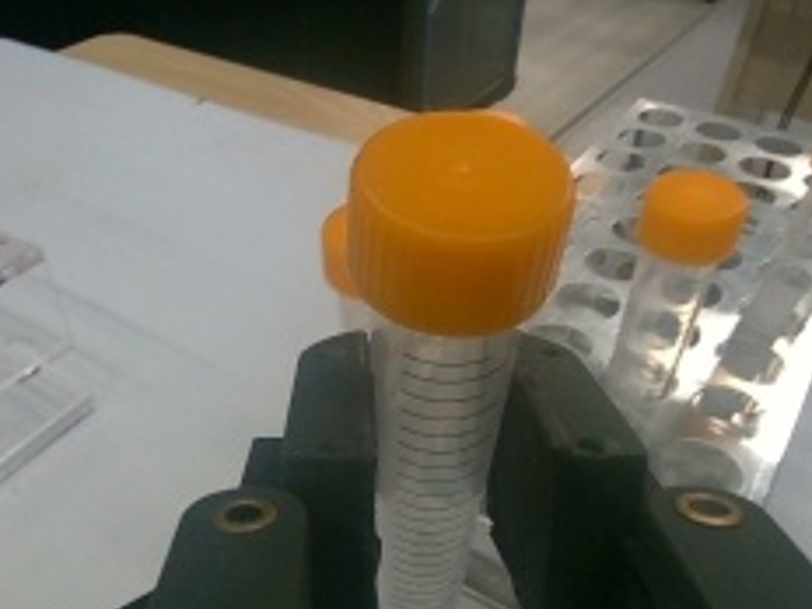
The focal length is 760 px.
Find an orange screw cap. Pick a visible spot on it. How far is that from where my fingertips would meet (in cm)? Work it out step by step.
Where the fingertips would meet: pixel (436, 464), depth ≈ 11.2 cm
Orange screw cap: pixel (694, 204), depth ≈ 15.3 cm
Forward = object depth - fingertip depth = 15.3 - 11.2 = 4.1 cm
Right of the fingertips ≈ 5.6 cm
Down from the fingertips ≈ -4.9 cm
Straight-line distance = sqrt(forward^2 + right^2 + down^2) = sqrt(4.1^2 + 5.6^2 + (-4.9)^2) = 8.5 cm
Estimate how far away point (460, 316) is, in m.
0.063
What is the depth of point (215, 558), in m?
0.067
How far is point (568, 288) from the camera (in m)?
0.224
